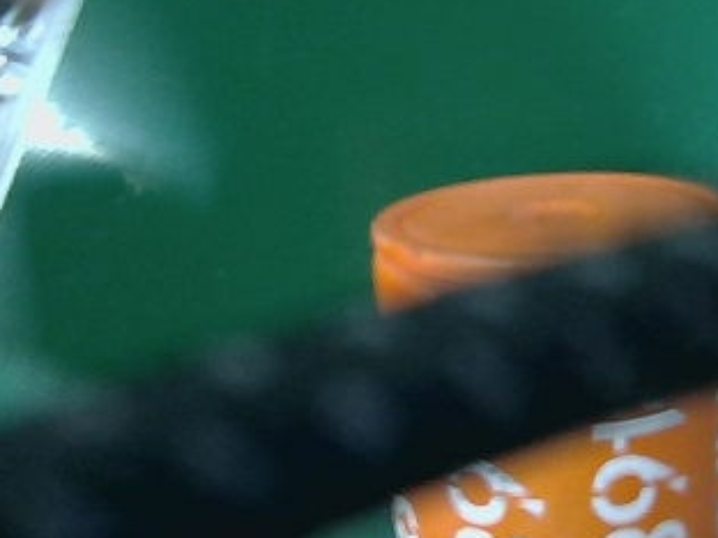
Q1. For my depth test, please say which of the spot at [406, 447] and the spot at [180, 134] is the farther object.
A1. the spot at [180, 134]

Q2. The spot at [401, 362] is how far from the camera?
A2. about 11.8 cm

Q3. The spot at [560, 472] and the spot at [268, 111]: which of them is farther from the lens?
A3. the spot at [268, 111]

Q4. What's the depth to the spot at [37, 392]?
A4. about 17.9 cm

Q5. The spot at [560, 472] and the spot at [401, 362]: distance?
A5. about 2.2 cm

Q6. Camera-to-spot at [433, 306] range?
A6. about 12.2 cm

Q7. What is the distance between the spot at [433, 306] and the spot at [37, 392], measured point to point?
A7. about 8.3 cm

